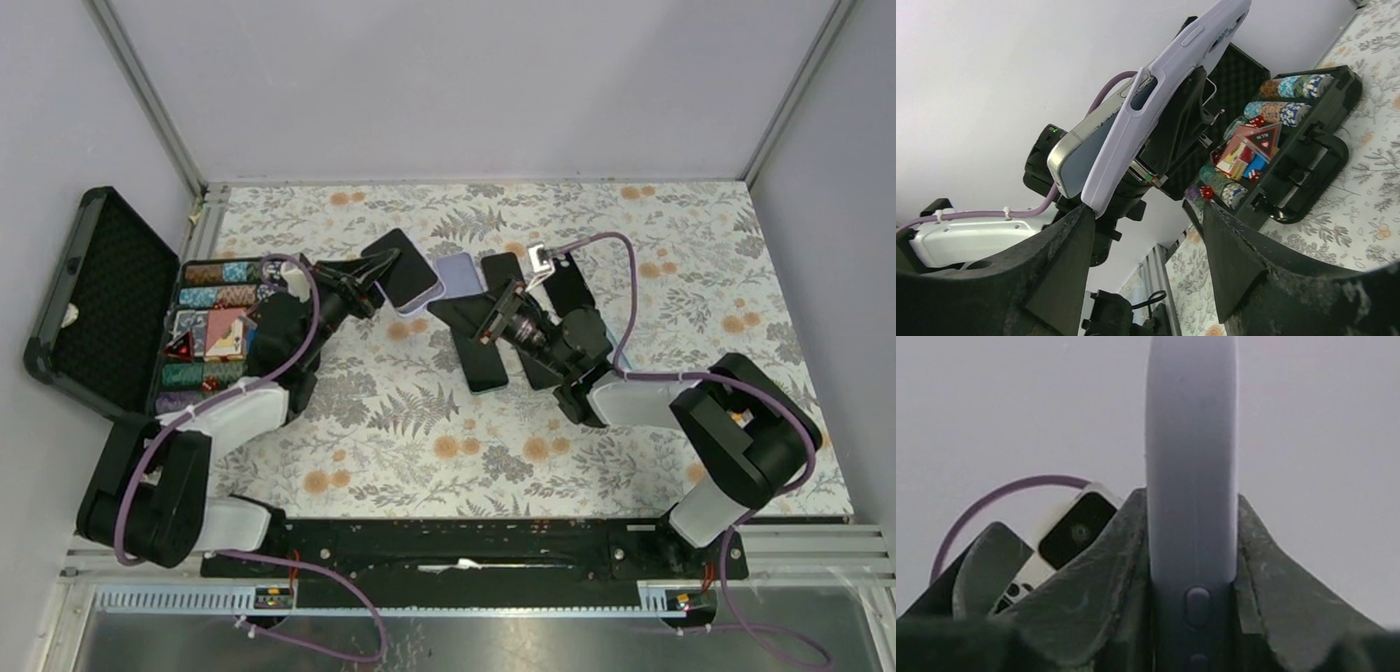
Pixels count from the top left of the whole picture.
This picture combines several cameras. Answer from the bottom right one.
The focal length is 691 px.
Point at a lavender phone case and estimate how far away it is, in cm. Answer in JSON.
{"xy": [1189, 394], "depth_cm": 9.3}
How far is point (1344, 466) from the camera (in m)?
0.966
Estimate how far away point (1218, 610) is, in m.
0.095
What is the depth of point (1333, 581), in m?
0.948
